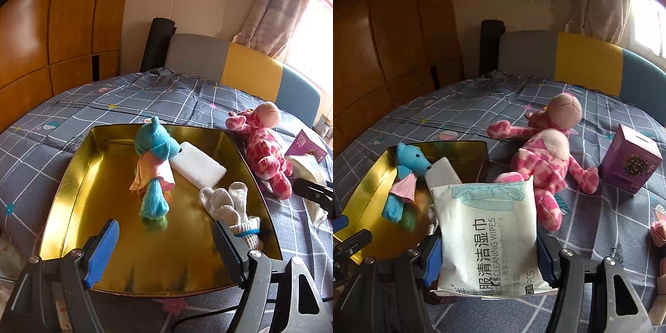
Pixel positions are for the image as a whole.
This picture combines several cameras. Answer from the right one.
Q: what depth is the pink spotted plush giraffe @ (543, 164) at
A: 21.5 centimeters.
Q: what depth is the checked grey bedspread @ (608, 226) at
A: 20.3 centimeters.
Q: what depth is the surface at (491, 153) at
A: 35.0 centimeters.
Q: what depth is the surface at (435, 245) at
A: 7.9 centimeters.
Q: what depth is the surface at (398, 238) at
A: 20.8 centimeters.
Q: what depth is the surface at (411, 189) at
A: 24.1 centimeters.
